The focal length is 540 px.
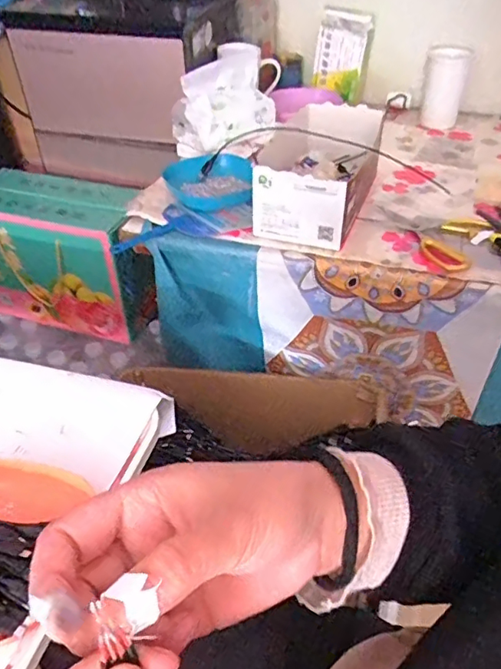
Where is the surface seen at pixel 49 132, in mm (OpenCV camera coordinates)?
(-357, -357, 988)

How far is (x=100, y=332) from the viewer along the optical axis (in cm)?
102.5

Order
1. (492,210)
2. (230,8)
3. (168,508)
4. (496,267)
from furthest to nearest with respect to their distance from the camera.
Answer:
(230,8) > (492,210) > (496,267) > (168,508)

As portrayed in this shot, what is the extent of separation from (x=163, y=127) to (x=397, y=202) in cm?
41.4

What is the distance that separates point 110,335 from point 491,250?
2.187 feet

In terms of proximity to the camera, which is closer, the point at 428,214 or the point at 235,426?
the point at 428,214

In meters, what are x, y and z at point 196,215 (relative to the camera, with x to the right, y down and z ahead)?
(-0.075, -0.163, 0.757)

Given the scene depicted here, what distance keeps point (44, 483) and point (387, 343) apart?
47.8 cm

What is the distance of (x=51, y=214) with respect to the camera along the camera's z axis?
0.927m

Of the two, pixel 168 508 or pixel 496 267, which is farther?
pixel 496 267

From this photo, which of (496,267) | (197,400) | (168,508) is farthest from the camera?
(197,400)

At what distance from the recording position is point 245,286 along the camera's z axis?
2.434 feet

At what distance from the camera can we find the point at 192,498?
23.1cm

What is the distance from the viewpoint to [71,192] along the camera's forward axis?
3.212ft

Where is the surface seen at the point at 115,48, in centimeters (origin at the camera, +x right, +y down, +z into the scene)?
(-20.5, -43.5, 85.2)

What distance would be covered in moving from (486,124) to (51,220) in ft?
2.580

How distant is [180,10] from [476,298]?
0.691 metres

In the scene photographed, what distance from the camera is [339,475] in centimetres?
27.0

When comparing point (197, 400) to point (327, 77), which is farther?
point (327, 77)

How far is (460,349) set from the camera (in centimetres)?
70.9

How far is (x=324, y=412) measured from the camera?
834 millimetres

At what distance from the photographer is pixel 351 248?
0.704 meters

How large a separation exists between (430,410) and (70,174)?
0.778m
